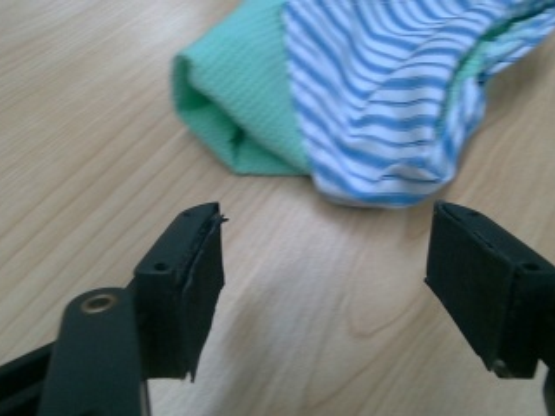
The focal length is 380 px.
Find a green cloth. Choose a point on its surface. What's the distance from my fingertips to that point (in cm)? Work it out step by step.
Where the fingertips would meet: pixel (318, 233), depth ≈ 11.4 cm
Green cloth: pixel (231, 77), depth ≈ 14.2 cm
Forward = object depth - fingertip depth = 14.2 - 11.4 = 2.8 cm
Right of the fingertips ≈ -3.0 cm
Down from the fingertips ≈ -5.7 cm
Total distance = √(forward² + right² + down²) = √(2.8² + (-3.0)² + (-5.7)²) = 7.0 cm
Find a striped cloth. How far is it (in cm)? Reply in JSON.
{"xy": [394, 59], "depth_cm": 17.2}
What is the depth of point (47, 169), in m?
0.16
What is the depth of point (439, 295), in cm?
9.5
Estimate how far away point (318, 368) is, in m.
0.13
